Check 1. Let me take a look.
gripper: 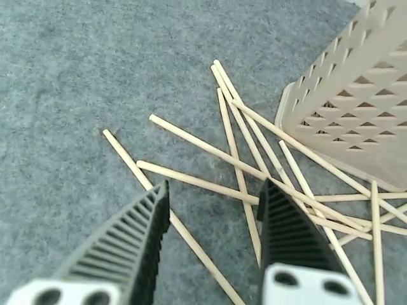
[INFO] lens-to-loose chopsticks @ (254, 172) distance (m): 0.221
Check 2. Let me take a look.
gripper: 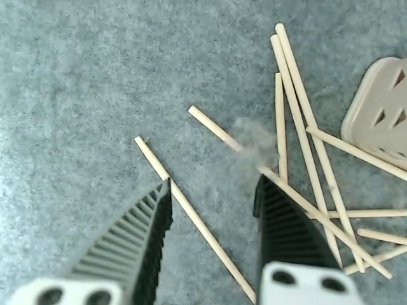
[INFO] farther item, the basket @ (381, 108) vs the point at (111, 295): basket @ (381, 108)
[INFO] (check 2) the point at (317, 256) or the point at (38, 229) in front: point at (317, 256)
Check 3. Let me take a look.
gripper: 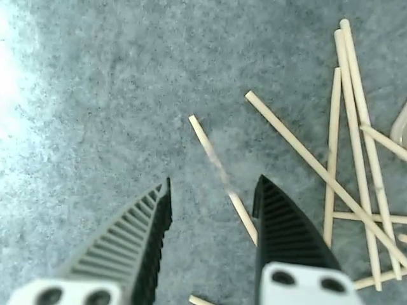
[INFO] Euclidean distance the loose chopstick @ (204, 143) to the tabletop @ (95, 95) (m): 0.075
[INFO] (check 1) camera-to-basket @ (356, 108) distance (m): 0.178
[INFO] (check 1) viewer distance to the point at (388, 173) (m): 0.232
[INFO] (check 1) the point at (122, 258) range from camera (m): 0.087
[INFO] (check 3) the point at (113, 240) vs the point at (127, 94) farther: point at (127, 94)
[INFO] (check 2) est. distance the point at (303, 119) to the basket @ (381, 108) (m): 0.046
